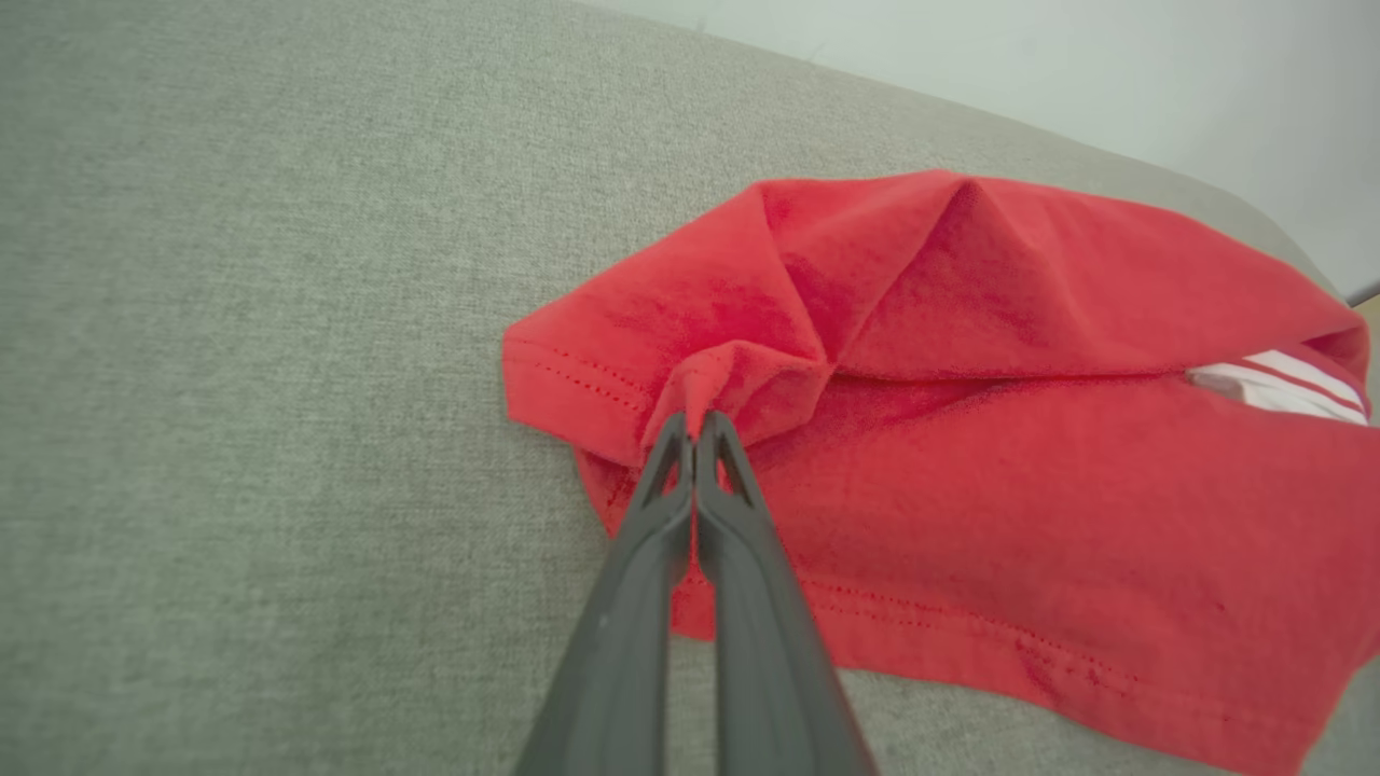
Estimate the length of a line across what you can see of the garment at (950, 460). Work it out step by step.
Physical size ≈ 12.9 cm
Endpoints: (894, 672), (1024, 184)
Size in pixels = sqrt((1024 - 894)^2 + (672 - 184)^2) = 505 px
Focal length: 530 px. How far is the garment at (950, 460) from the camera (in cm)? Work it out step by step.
Distance = focal length * physical size / size in pixels = 530 * 12.9 / 505 = 13.5 cm
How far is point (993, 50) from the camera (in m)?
0.462
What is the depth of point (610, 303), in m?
0.119
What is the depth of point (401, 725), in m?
0.091
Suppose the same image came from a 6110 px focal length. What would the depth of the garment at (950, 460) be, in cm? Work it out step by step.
Distance = focal length * physical size / size in pixels = 6110 * 12.9 / 505 = 156.1 cm
